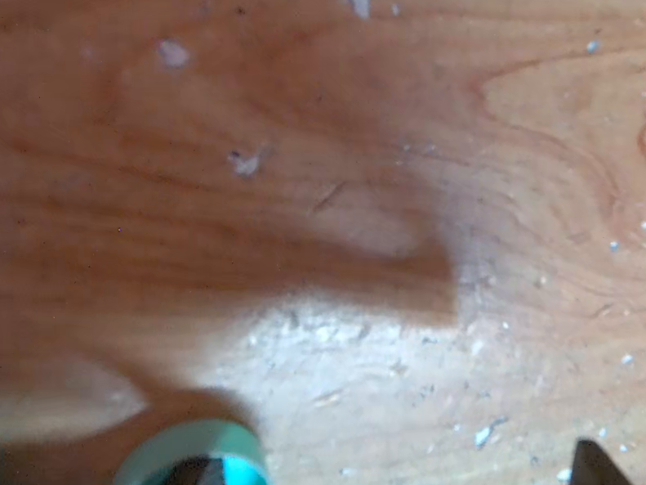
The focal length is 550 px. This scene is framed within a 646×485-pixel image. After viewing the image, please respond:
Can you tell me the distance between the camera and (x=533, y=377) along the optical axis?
0.122m

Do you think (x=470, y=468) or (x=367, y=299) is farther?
(x=470, y=468)

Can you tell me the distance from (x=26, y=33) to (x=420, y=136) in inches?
2.22

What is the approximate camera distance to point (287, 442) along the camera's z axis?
0.359 feet

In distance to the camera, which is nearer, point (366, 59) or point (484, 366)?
point (366, 59)

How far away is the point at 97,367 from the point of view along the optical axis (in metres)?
0.092

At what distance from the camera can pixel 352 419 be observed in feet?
0.366

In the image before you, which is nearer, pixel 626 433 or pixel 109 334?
pixel 109 334

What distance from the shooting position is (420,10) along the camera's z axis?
0.079 metres

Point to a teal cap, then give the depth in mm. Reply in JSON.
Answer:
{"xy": [250, 484], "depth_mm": 104}

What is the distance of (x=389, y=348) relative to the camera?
0.350 feet

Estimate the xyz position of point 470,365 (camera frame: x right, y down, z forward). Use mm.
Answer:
(31, 23, 115)

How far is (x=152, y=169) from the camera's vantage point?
0.080 meters

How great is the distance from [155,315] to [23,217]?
0.075ft

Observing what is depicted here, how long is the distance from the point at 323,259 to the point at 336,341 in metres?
0.016

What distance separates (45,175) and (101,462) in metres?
0.047

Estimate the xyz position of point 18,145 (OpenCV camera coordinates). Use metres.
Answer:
(-0.039, -0.012, 0.075)

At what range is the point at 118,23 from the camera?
7.1 cm
